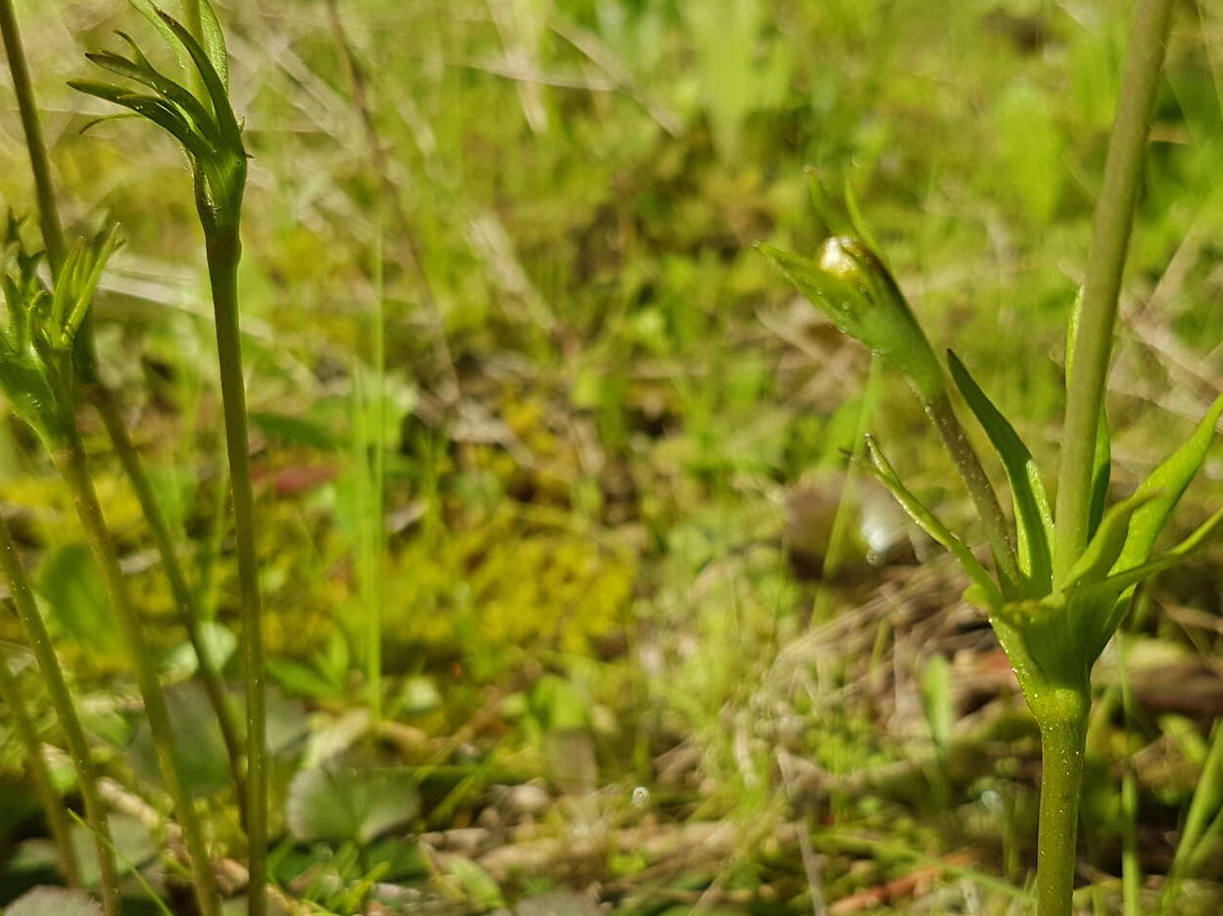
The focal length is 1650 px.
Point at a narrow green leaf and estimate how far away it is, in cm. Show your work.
Position in the image: (1014, 469)
Edges: (950, 350), (1047, 584)
Size in the image = √((1047 − 950)² + (584 − 350)²) = 253 px
True size ≈ 2.0 cm
Depth = focal length × true size ÷ size in the image = 1650 × 2.0 ÷ 253 = 13.0 cm
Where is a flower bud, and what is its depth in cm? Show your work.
Position in the image: (867, 306)
Edges: (771, 246), (945, 397)
Size in the image = √((945 − 771)² + (397 − 246)²) = 230 px
True size ≈ 1.7 cm
Depth = focal length × true size ÷ size in the image = 1650 × 1.7 ÷ 230 = 12.2 cm
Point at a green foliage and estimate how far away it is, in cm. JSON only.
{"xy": [185, 112], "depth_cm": 13.1}
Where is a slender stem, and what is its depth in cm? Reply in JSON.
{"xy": [244, 563], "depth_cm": 15.1}
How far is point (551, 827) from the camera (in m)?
0.219
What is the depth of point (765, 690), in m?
0.233
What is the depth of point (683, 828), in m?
0.219
